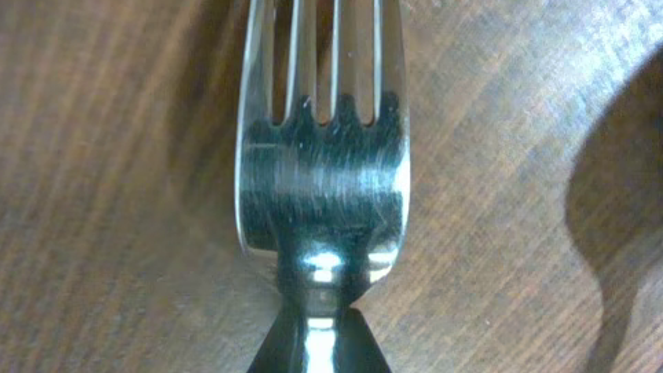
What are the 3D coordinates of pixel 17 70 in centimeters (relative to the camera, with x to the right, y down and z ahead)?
(-5.6, -2.0, 7.6)

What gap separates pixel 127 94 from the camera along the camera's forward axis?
78 mm

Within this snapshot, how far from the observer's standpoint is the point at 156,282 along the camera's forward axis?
94 millimetres

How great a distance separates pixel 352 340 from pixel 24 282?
71 millimetres

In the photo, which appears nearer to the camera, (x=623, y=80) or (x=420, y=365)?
(x=623, y=80)

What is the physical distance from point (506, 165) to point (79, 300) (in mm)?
92

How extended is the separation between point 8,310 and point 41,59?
0.057 metres

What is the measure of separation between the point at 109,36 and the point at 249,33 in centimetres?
2.5

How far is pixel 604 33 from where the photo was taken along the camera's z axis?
76mm

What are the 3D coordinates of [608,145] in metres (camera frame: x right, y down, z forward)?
(0.052, -0.008, 0.084)

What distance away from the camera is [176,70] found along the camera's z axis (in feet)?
0.252

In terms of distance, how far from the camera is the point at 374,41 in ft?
0.231

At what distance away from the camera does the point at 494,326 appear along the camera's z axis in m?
0.100

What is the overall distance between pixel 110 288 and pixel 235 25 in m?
0.061

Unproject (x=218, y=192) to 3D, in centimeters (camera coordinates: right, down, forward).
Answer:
(-2.2, 0.1, 8.6)

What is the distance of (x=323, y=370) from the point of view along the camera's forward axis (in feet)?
0.222

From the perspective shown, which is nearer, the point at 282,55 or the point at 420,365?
the point at 282,55

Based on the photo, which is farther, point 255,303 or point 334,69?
point 255,303

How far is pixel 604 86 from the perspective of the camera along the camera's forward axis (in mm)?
80

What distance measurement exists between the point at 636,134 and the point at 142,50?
9.1 cm

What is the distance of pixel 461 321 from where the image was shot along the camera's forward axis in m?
0.099
